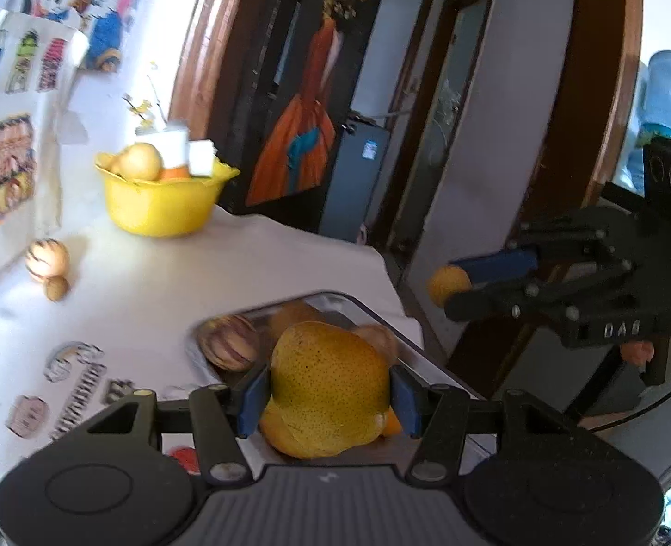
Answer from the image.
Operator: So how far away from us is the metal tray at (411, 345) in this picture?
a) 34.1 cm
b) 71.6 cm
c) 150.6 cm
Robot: a)
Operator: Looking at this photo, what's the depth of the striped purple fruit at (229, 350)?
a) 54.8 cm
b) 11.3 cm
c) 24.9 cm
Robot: c)
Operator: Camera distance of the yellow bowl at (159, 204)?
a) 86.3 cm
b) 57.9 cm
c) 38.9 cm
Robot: c)
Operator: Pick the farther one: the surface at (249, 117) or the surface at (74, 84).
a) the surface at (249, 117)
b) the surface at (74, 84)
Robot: a)
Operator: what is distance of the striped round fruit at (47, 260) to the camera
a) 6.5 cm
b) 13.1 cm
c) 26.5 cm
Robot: c)
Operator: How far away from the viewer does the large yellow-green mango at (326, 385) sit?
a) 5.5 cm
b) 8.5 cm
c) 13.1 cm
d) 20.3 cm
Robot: c)
